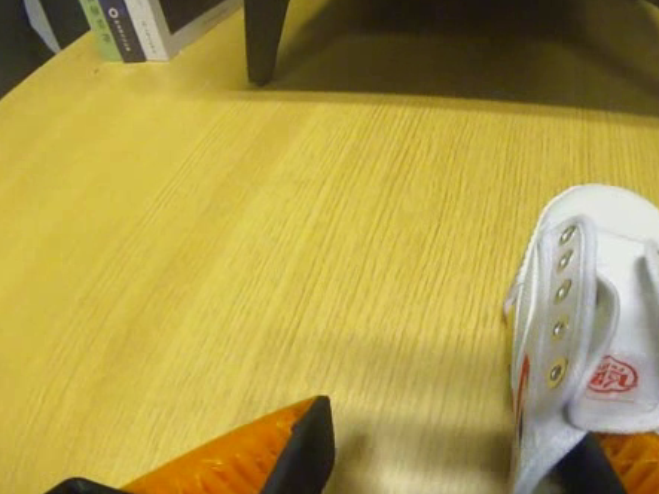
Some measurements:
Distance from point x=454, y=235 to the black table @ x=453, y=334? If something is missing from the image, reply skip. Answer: skip
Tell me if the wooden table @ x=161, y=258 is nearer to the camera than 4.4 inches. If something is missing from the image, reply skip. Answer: No
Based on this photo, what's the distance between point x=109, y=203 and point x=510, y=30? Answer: ~13.4 inches
